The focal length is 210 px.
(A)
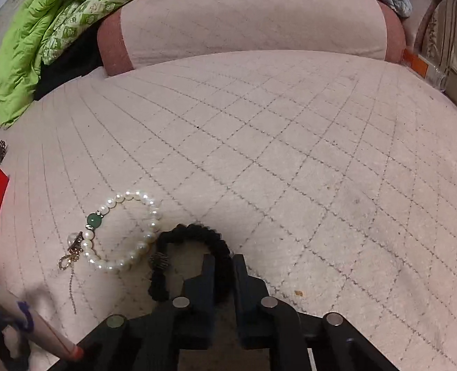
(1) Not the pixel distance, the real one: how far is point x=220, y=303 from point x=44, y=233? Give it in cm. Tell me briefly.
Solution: 18.1 centimeters or so.
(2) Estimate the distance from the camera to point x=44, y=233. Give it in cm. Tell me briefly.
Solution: 14.5 centimeters or so.
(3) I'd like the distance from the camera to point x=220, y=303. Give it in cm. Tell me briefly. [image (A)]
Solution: Estimated at 10.7 centimeters.
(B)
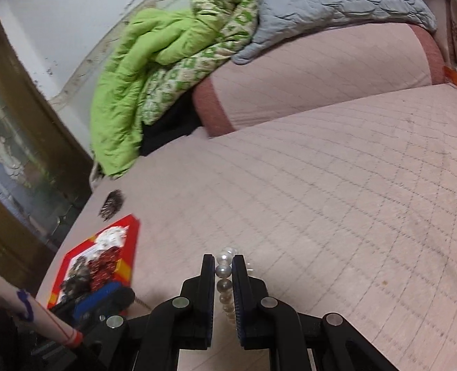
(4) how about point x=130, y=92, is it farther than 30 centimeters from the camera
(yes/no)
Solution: yes
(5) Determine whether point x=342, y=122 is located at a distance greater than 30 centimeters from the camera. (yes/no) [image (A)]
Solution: no
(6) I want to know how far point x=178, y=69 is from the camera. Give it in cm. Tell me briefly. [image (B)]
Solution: Somewhere near 54.9 centimeters.
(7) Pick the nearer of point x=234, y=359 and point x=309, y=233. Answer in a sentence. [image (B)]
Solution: Point x=234, y=359 is the nearer one.
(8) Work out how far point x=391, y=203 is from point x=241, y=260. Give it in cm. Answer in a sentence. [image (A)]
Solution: My estimate is 13.1 centimeters.
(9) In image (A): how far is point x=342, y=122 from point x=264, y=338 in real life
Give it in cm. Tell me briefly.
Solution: Estimated: 21.1 centimeters.
